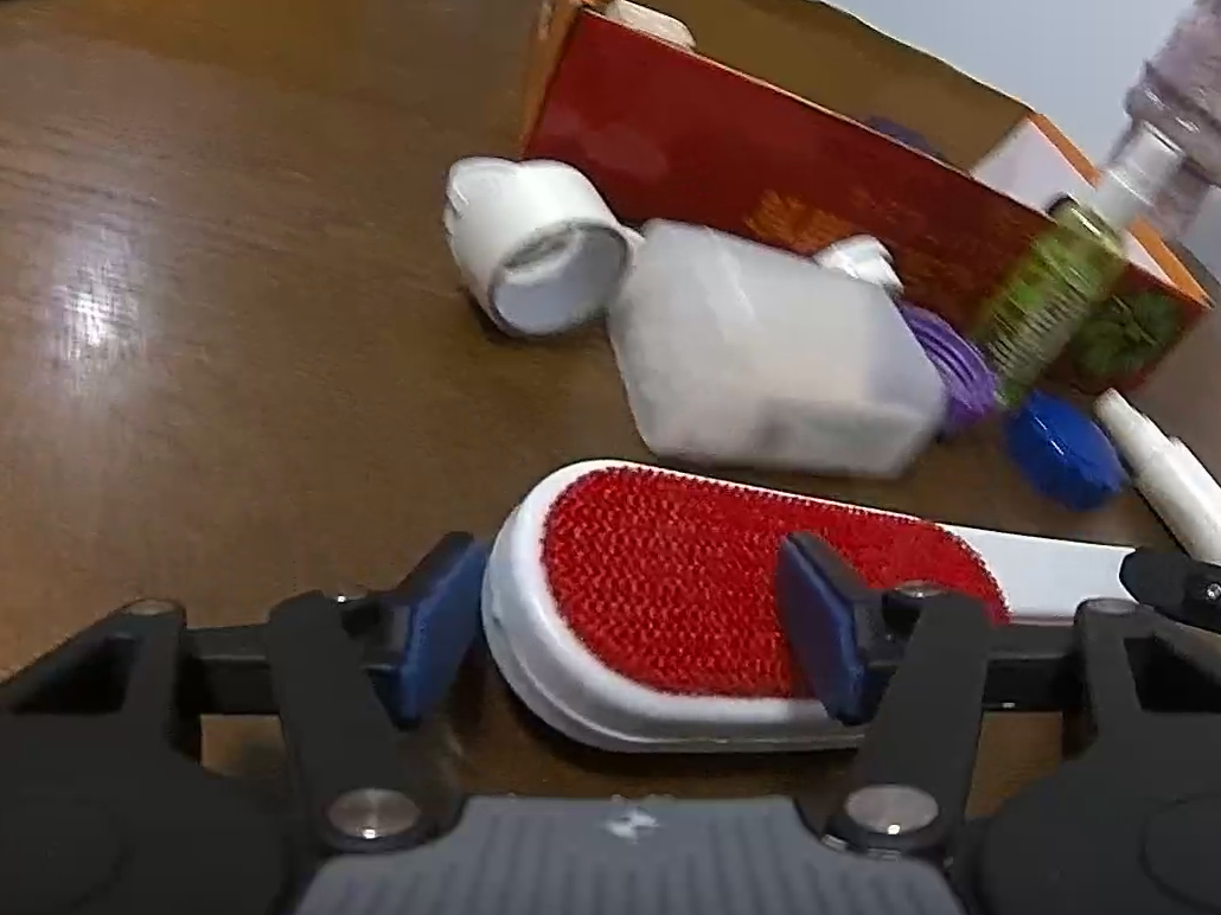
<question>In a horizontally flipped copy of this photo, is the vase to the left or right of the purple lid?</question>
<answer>Left.</answer>
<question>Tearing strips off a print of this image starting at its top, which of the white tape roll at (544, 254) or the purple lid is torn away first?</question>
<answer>The white tape roll.</answer>
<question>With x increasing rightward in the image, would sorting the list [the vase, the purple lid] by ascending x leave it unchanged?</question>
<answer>No.</answer>
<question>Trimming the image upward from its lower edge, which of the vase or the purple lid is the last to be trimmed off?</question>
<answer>The vase.</answer>
